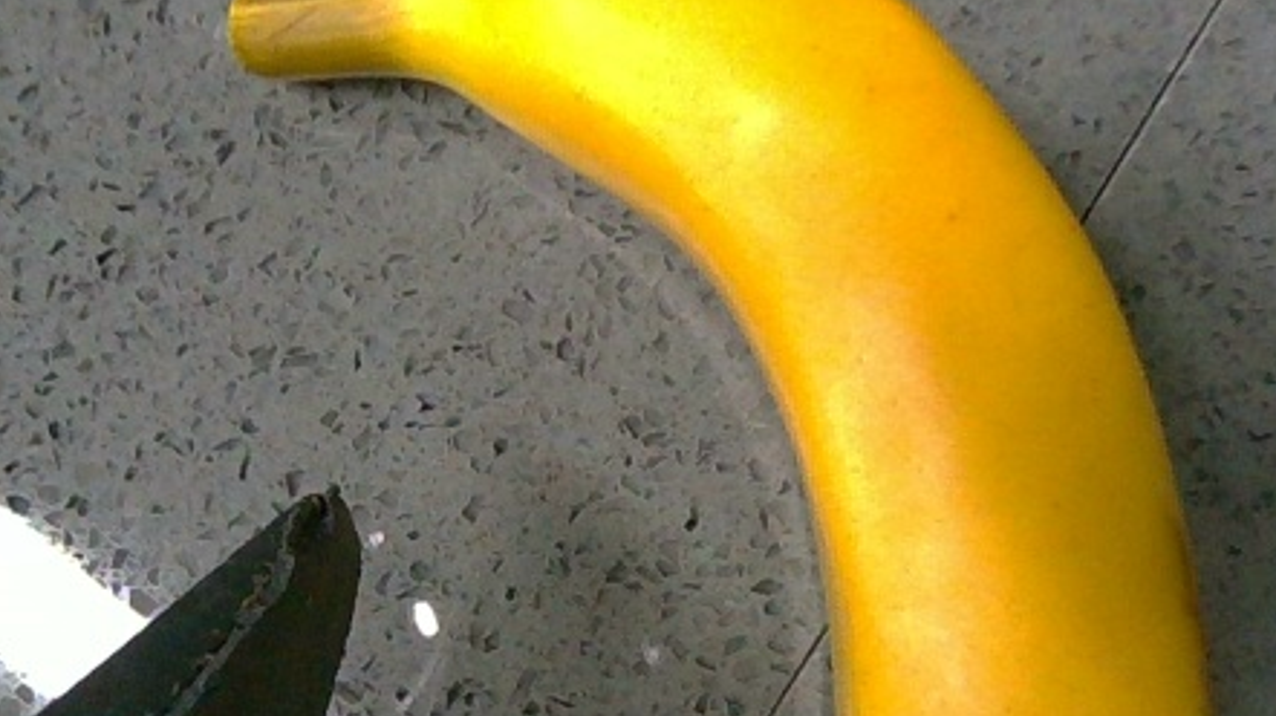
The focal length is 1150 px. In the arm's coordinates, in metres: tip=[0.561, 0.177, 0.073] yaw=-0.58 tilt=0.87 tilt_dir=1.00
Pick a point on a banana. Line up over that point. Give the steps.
Banana: pixel (922, 391)
Where the gripper would land: (758, 553)
Error right in the image ≈ 0.012 m
Error up in the image ≈ 0.011 m
Image right, in the arm's axes = (cos(yaw), sin(yaw)) = (cos(-0.58), sin(-0.58)) = (0.836, -0.548)
Image up, in the arm's axes = (-sin(yaw), cos(yaw)) = (0.548, 0.836)
Move = error right × image right + error up × image up = 0.012 × (0.836, -0.548) + 0.011 × (0.548, 0.836) = (0.016, 0.003) m
Target = tip + move = (0.561, 0.177) + (0.016, 0.003) = (0.577, 0.180) m
Distance to move = √(0.016² + 0.003²) = 0.016 m
Already lined up (within 0.02 m)? 0.016 < 0.02, so yes
